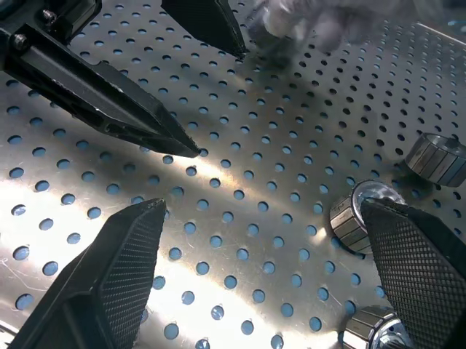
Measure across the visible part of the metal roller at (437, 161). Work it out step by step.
Physical size ≈ 3.4 cm
Opposite edges: (432, 182), (443, 137)
Size in pixels = sqrt((443 - 432)^2 + (182 - 137)^2) = 46 px
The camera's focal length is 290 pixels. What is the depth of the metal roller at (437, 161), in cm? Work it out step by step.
Depth = focal length * physical size / size in pixels = 290 * 3.4 / 46 = 21.4 cm
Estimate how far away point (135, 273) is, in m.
0.07
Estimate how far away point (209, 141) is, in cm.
18.6
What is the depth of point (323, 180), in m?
0.19
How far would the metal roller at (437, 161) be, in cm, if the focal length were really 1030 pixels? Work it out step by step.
Depth = focal length * physical size / size in pixels = 1030 * 3.4 / 46 = 76.1 cm
